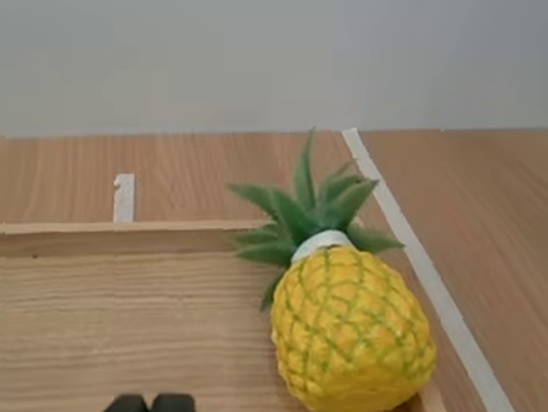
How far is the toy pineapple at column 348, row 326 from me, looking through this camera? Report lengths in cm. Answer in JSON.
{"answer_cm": 23.0}
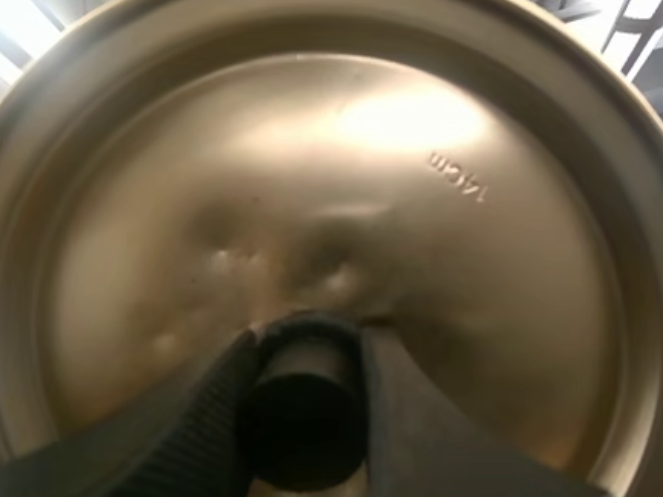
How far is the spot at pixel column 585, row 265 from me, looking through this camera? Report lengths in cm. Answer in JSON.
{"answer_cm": 13.3}
